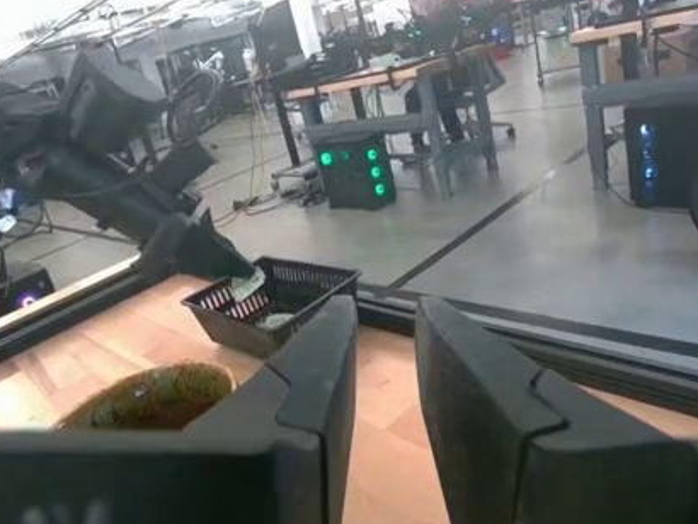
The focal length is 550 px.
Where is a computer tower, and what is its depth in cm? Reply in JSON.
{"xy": [353, 155], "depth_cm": 382.8}
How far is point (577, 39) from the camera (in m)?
2.94
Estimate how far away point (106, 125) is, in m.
0.46
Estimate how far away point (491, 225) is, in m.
3.06
